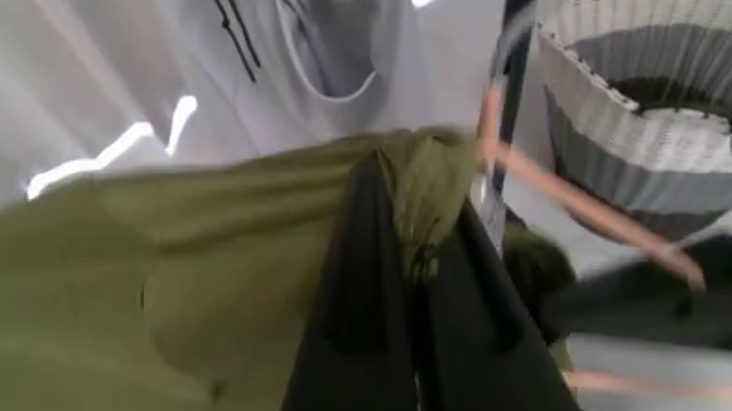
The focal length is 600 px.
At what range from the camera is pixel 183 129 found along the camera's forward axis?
1.541 meters

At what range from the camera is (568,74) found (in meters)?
0.963

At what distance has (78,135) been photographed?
144.4cm

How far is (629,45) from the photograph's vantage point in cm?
114.8

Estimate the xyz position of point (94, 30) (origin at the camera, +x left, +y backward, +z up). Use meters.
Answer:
(0.581, -1.239, 0.376)

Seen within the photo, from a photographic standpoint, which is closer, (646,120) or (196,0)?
(196,0)

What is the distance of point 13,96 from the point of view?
4.157 ft

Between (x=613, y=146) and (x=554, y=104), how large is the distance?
0.500 feet

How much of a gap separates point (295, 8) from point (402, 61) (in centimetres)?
9.5

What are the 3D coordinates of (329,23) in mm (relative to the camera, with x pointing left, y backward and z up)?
(30, -474, 147)

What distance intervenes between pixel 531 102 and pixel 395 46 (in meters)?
1.029

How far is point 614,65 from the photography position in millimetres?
1195

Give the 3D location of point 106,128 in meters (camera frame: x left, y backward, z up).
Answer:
(0.657, -1.473, 0.196)

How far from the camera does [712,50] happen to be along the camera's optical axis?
43.90 inches

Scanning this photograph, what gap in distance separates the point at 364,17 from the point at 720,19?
2.911 ft

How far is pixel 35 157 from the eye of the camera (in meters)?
1.431

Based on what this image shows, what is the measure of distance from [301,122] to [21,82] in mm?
893

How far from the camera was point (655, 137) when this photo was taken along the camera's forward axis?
903 mm

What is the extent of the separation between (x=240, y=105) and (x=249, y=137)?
5.2cm
